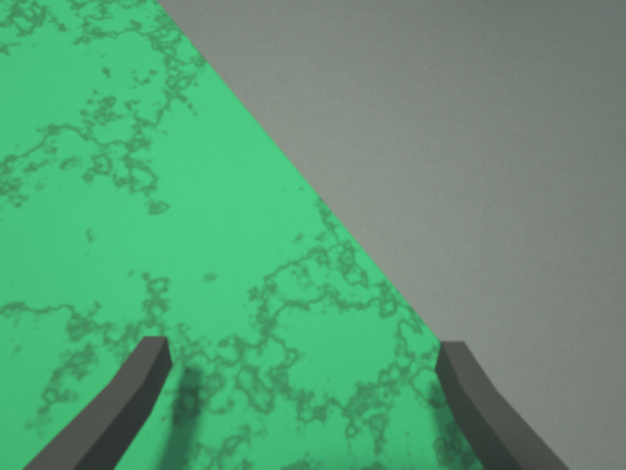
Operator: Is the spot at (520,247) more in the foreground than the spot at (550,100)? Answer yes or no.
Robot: Yes.
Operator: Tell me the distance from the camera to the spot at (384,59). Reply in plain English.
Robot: That's 1.48 m.
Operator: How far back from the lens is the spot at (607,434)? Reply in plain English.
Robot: Looks like 0.99 m.
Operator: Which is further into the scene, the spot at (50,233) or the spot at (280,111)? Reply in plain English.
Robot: I think the spot at (280,111).
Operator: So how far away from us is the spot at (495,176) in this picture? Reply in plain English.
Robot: The camera is 1.32 m from the spot at (495,176).
